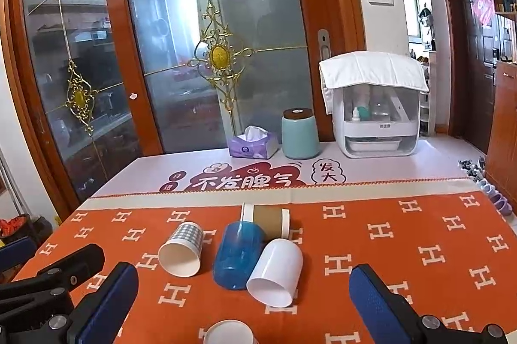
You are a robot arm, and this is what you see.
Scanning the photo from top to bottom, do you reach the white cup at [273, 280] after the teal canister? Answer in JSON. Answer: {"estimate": "yes"}
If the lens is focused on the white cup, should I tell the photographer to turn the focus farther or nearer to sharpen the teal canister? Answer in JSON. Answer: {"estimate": "farther"}
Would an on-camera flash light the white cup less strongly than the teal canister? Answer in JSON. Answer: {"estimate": "no"}
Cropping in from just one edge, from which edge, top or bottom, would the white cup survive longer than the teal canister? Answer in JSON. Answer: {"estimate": "top"}
